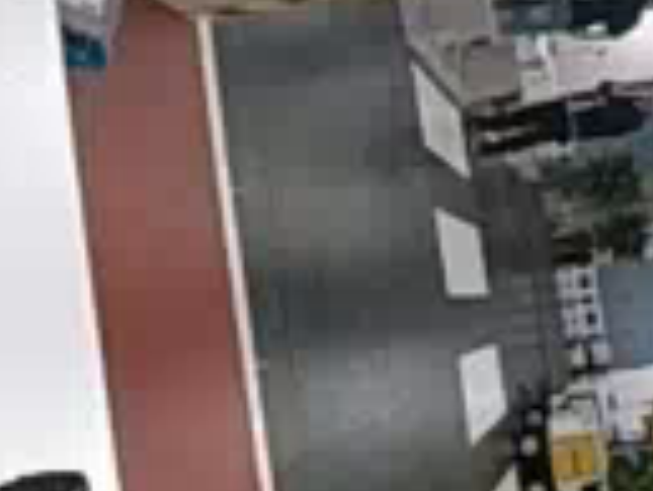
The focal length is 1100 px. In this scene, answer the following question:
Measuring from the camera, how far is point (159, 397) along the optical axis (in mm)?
2683

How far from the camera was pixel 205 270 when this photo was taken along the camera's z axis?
3106 millimetres

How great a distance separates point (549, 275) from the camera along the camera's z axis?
10.056 m

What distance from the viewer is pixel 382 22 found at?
6.259 meters

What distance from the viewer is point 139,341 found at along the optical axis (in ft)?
8.636

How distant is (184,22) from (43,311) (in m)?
2.838

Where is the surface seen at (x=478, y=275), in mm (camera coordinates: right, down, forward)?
(1163, 229, 8240)

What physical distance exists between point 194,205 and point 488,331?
553.1 cm

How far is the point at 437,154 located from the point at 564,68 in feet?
7.379

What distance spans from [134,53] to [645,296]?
7839 mm

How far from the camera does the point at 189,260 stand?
9.887ft

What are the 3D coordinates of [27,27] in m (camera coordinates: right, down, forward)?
(-0.149, -0.112, 0.592)

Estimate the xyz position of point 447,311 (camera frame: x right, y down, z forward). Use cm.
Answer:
(75.9, 40.1, 670.3)

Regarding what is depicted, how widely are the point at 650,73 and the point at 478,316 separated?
9.215ft

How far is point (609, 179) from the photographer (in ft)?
32.611

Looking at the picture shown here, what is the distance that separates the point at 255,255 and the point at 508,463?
203.19 inches

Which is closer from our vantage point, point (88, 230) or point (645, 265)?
point (88, 230)

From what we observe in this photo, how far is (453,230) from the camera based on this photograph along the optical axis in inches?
298.17

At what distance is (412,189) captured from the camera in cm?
628.3
